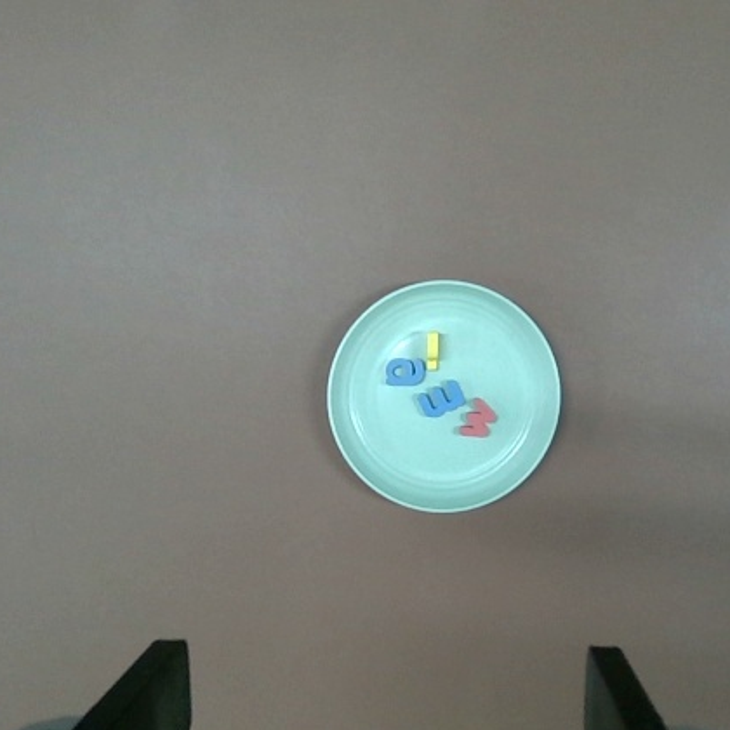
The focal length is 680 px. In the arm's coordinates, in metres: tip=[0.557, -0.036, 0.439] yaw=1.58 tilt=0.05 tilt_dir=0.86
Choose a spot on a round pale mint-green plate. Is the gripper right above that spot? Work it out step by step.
Round pale mint-green plate: pixel (416, 459)
Spot straight below the gripper: (402, 436)
Gap right in the picture ≈ 0.012 m
Gap up in the picture ≈ -0.021 m
Picture right, in the arm's axes = (cos(yaw), sin(yaw)) = (cos(1.58), sin(1.58)) = (-0.009, 1.000)
Picture up, in the arm's axes = (-sin(yaw), cos(yaw)) = (-1.000, -0.009)
Move = gap right · picture right + gap up · picture up = 0.012 · (-0.009, 1.000) + (-0.021) · (-1.000, -0.009) = (0.021, 0.012) m
Target = tip + move = (0.557, -0.036) + (0.021, 0.012) = (0.578, -0.024) m
Distance to move = √(0.021² + 0.012²) = 0.024 m
Lined up (within 0.02 m)? 0.024 ≥ 0.02, so no
